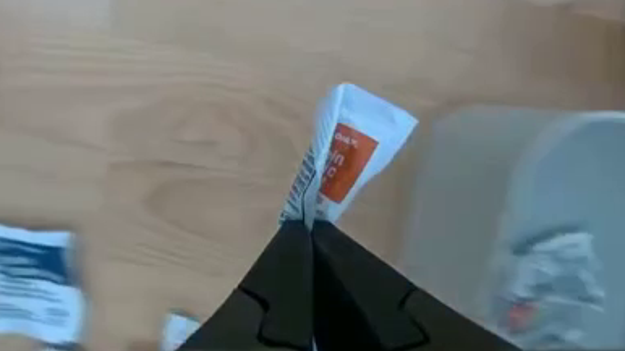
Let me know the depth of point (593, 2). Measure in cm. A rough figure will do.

I'd say 23 centimetres.

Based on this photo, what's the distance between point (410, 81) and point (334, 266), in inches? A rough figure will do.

approx 6 inches

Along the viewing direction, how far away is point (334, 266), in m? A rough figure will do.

0.09 metres from the camera.

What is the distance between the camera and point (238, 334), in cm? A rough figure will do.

Maybe 6 centimetres.

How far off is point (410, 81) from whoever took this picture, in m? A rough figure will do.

Maybe 0.22 metres.

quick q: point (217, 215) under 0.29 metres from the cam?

Yes

